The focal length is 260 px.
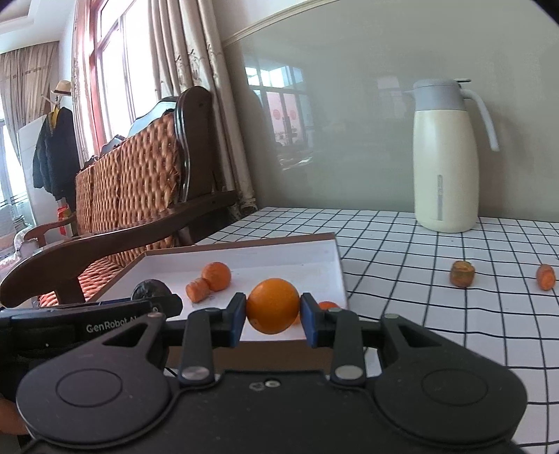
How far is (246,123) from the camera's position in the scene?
721mm

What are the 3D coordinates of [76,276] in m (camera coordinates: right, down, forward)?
(-0.380, 0.074, 0.389)

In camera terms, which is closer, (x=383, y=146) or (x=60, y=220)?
(x=383, y=146)

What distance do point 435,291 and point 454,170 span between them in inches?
8.61

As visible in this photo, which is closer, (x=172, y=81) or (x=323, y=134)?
(x=323, y=134)

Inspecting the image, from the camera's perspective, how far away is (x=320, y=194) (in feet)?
2.20

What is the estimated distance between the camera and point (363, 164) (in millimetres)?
573

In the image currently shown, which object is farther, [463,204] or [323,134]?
[323,134]

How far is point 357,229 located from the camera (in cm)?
48.0

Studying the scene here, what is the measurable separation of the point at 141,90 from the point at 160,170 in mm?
838

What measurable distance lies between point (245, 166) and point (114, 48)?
1614 millimetres

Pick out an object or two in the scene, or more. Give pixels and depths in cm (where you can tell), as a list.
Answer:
- thermos jug (445, 157): 34.7 cm
- checked tablecloth (437, 314): 22.9 cm
- orange stub (546, 277)
- brownish stub (462, 274): 25.0 cm

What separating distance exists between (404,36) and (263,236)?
0.55 metres

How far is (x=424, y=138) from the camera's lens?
1.208ft

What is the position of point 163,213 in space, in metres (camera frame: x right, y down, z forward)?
(-0.281, -0.061, 0.616)

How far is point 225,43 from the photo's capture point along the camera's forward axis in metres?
0.64

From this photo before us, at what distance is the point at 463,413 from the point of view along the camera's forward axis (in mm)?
35

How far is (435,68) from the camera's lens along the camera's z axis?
38.2 centimetres
